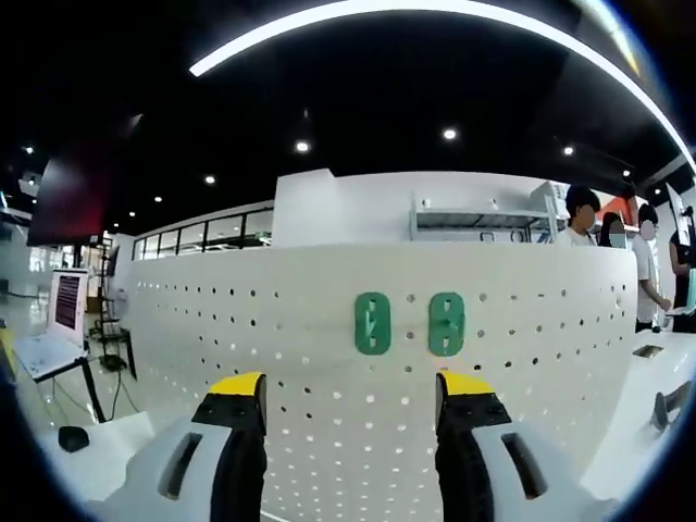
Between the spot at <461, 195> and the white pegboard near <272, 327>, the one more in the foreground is the white pegboard near <272, 327>.
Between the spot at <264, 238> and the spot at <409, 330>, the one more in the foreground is the spot at <409, 330>.
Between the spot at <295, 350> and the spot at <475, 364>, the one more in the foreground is the spot at <475, 364>.
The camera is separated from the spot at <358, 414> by 153 mm.
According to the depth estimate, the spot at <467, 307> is 143 mm from the camera.
